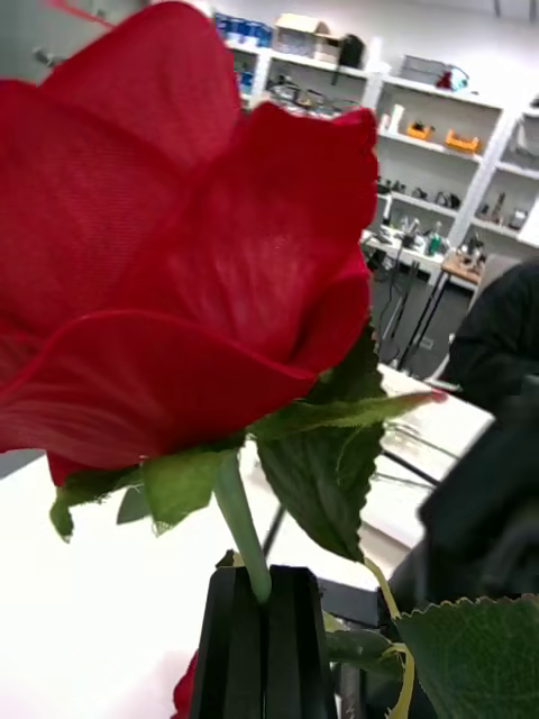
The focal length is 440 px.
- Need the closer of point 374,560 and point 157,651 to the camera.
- point 157,651
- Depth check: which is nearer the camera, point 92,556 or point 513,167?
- point 92,556
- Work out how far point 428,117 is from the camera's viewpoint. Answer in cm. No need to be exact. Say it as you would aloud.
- five hundred centimetres
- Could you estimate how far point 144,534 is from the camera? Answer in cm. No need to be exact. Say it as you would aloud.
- fifty centimetres
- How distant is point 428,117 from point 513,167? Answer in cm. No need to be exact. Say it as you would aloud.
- one hundred twelve centimetres
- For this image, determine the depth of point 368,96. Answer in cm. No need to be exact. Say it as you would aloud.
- five hundred sixteen centimetres
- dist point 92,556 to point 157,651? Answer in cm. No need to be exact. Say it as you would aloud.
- twelve centimetres
